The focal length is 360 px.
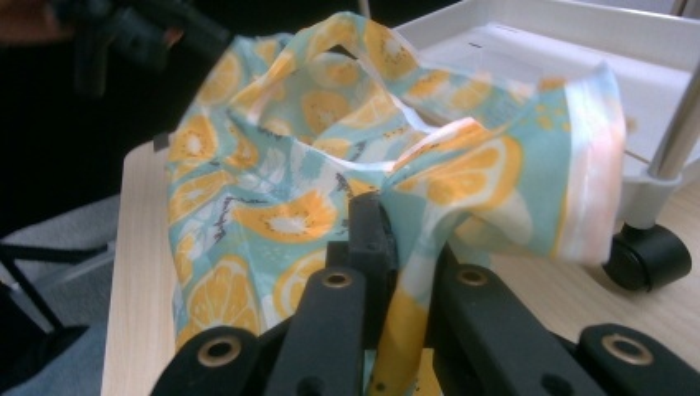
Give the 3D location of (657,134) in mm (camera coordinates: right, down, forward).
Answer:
(218, -45, 252)

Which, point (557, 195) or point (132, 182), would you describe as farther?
point (132, 182)

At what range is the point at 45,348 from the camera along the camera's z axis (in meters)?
0.394

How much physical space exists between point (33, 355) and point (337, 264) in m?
0.490

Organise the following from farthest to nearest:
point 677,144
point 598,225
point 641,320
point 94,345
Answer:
point 94,345 > point 641,320 > point 677,144 > point 598,225

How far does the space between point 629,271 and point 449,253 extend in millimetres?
187

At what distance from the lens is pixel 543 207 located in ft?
0.212

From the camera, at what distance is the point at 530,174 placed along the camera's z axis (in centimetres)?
6.6

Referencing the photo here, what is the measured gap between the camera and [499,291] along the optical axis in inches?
2.63

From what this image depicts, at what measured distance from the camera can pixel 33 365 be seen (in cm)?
38.0

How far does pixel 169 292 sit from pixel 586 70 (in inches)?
16.54

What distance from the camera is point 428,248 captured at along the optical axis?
0.073m

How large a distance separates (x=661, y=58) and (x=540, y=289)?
0.258 m

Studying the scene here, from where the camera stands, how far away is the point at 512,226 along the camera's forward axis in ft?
0.220

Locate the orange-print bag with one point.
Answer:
[331, 198]

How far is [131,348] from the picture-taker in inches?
10.09

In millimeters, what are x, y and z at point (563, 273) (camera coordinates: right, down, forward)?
(140, 49, 232)

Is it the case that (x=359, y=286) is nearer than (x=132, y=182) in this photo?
Yes
